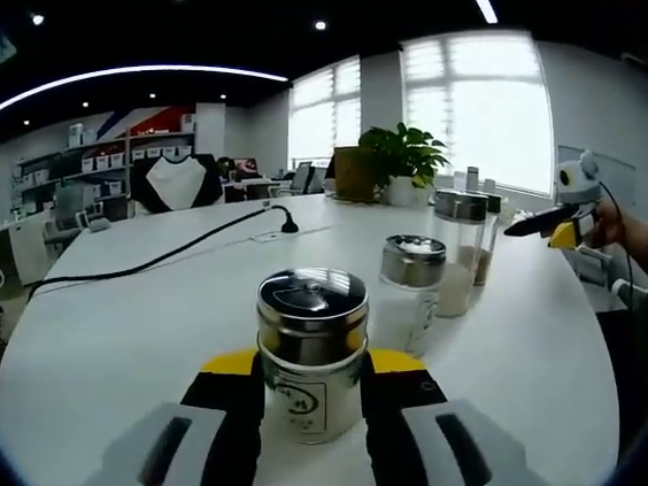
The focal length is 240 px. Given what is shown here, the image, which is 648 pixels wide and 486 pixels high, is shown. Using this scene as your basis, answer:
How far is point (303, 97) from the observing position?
3630 millimetres

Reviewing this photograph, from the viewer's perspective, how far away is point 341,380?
83mm

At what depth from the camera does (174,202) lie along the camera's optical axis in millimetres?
943

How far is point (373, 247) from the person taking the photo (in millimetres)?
424

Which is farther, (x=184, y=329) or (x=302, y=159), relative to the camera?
(x=302, y=159)

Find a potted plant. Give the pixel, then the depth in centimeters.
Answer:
(399,155), 90.1 centimeters

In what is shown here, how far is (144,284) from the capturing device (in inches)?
9.84

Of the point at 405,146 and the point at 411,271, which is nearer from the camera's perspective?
the point at 411,271

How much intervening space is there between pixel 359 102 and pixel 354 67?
23.60 inches

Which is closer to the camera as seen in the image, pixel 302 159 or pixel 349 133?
pixel 349 133

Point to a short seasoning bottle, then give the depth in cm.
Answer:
(309,356), 7.5 cm

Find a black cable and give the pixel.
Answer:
[159,259]

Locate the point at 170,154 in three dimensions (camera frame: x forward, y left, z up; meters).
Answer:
(3.645, 2.853, 1.670)

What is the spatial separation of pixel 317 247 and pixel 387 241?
27.4 cm

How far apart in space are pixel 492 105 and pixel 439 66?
0.754m

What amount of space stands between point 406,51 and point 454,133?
125.1 cm

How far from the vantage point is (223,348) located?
0.166 metres

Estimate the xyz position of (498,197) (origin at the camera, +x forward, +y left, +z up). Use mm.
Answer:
(244, -221, 58)

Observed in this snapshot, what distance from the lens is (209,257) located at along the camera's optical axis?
1.166 ft

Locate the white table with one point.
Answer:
[112, 339]

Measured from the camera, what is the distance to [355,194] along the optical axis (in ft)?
3.404
